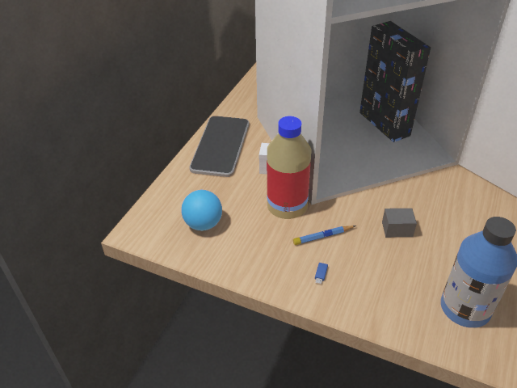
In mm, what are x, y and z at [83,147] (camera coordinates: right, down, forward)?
(-329, -87, 1022)

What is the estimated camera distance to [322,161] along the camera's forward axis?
2.813 feet

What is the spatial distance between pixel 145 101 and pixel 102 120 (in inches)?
5.76

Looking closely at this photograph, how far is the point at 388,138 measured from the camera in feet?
2.940

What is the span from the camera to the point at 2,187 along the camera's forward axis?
85.9 cm

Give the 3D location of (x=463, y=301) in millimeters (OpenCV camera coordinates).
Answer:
(235, 123, 622)

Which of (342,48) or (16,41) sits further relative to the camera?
(342,48)

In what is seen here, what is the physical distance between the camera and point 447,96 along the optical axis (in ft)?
2.730

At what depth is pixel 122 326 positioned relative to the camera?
4.475ft

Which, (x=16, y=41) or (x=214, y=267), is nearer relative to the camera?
(x=214, y=267)

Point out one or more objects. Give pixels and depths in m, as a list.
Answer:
- ball [201,210]: 0.725 m
- bottle [287,170]: 0.714 m

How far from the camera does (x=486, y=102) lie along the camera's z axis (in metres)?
0.763

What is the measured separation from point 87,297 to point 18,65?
549 mm

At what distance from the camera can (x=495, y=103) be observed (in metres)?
0.753

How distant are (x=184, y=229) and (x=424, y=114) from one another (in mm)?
443

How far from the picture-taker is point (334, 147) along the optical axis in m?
0.881

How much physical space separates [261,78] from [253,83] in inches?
6.27

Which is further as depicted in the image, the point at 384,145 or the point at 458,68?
the point at 384,145
